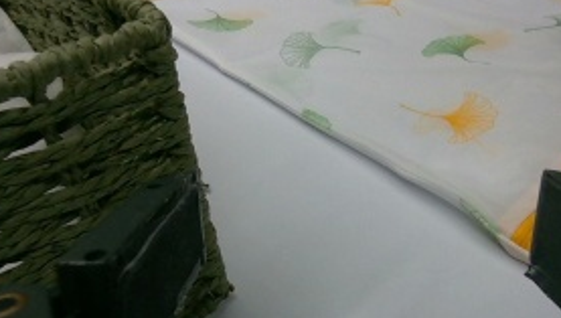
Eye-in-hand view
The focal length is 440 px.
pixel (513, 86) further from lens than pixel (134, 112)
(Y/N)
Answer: Y
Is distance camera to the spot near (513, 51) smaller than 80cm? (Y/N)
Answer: Y
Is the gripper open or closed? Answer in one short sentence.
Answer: The gripper is open.
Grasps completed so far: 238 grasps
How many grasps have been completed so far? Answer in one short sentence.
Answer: So far, 238 grasps have been completed.
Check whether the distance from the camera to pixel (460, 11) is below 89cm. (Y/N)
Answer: Y
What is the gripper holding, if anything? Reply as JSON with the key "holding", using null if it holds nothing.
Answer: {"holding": null}
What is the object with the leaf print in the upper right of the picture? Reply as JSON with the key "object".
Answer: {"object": "white cloth"}
